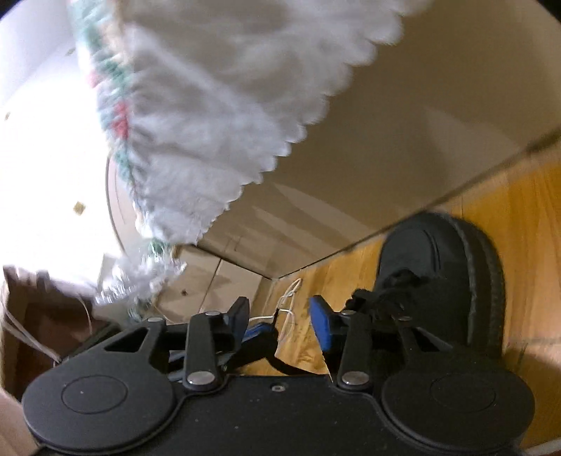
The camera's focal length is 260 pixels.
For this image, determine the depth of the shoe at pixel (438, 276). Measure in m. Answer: That's 0.170 m.
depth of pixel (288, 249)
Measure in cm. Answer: Roughly 62.7 cm from the viewpoint.
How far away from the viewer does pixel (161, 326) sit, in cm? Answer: Somewhere near 8.7 cm.
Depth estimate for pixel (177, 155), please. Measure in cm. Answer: Pixel (177, 155) sits about 38.0 cm away.
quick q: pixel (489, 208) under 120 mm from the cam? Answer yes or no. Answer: No.
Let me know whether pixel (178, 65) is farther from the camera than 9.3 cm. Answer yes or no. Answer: Yes.
